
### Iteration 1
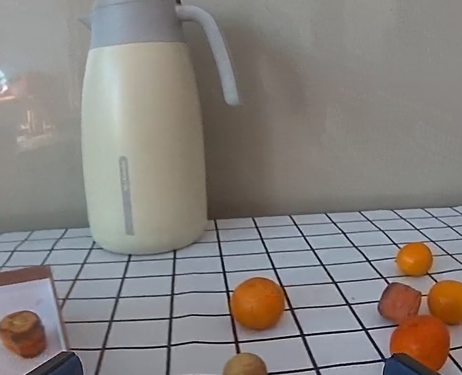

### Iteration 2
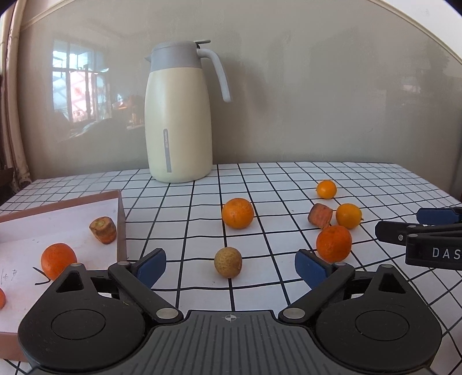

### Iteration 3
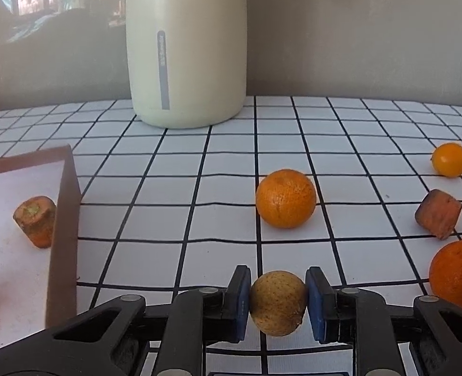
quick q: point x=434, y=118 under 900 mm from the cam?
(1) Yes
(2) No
(1) Yes

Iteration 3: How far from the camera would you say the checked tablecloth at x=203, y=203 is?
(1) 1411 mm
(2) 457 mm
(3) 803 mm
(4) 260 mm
(4) 260 mm

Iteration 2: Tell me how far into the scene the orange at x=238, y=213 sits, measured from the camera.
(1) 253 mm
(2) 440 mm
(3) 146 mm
(1) 253 mm

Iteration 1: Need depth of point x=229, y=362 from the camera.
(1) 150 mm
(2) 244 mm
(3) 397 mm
(2) 244 mm

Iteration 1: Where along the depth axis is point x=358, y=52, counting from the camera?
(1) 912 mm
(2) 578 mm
(2) 578 mm

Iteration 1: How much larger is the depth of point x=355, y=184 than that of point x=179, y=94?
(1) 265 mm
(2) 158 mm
(2) 158 mm

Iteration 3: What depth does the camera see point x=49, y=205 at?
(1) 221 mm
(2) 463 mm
(1) 221 mm

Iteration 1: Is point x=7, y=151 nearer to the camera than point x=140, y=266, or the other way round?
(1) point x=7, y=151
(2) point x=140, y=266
(2) point x=140, y=266

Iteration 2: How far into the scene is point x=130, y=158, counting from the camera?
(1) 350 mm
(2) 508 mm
(2) 508 mm

